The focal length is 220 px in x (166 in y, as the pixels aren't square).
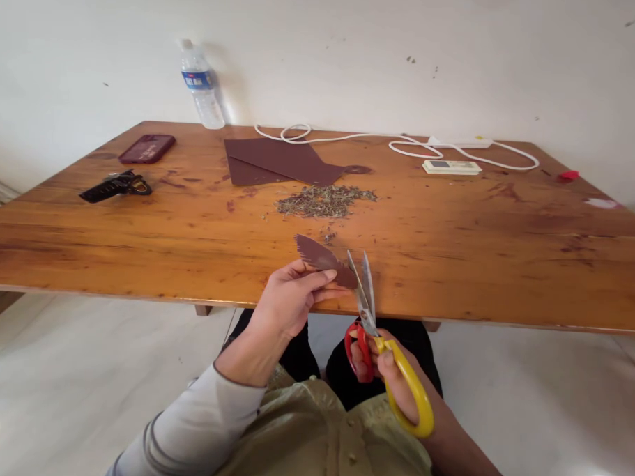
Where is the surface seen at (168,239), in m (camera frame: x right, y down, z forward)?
(-0.238, 0.004, 0.341)

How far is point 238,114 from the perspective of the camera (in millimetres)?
630

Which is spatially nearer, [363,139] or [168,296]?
[168,296]

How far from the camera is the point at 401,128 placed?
0.65 metres

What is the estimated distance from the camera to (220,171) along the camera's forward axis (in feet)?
1.56

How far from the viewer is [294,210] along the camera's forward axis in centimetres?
40.2

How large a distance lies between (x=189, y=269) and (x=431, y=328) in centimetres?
98.6

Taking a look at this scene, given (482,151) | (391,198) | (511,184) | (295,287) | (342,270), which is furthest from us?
(482,151)

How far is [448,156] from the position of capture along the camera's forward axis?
0.59 meters

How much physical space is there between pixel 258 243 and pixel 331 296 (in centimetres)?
15.8

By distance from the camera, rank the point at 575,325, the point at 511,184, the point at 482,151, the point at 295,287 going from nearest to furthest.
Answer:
the point at 295,287
the point at 575,325
the point at 511,184
the point at 482,151

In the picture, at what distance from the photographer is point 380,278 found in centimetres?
31.3

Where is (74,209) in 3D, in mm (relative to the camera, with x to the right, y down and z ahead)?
(-438, -69, 379)

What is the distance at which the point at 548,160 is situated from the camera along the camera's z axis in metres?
0.58

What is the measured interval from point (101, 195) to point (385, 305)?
53.2cm

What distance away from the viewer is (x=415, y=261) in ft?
1.10

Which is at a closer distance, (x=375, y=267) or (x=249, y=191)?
(x=375, y=267)

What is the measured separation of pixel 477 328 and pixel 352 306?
0.92m

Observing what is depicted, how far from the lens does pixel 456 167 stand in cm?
50.7

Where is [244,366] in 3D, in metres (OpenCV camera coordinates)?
(-0.066, 0.153, 0.192)

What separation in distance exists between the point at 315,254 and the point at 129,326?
996 mm

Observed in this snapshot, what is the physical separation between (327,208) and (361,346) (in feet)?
0.95

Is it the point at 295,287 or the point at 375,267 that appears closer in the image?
the point at 295,287
